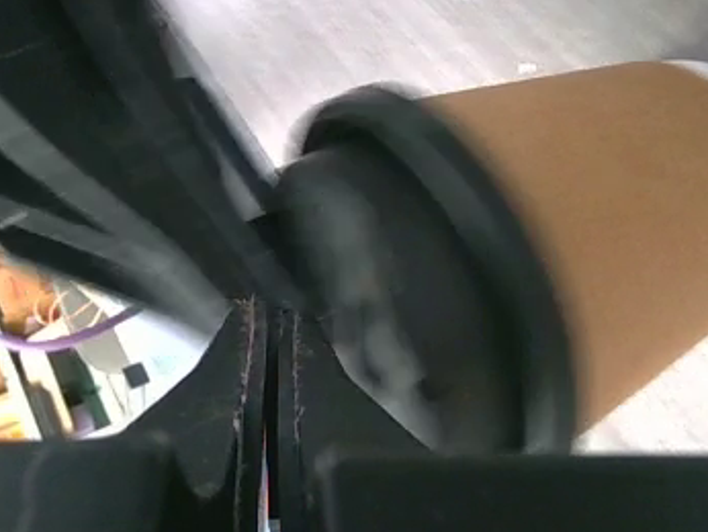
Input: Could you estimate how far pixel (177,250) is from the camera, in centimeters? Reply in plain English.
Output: The estimated depth of pixel (177,250) from the camera is 15.4 centimeters.
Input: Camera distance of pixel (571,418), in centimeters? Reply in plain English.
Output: The camera is separated from pixel (571,418) by 13.6 centimeters.
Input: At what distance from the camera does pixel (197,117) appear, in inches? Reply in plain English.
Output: The distance from the camera to pixel (197,117) is 6.1 inches.
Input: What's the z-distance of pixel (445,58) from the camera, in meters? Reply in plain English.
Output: The camera sees pixel (445,58) at a depth of 0.273 meters.
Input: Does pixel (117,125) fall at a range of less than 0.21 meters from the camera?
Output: Yes
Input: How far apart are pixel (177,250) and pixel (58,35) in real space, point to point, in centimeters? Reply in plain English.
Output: The segment joining pixel (177,250) and pixel (58,35) has a length of 4.5 centimeters.
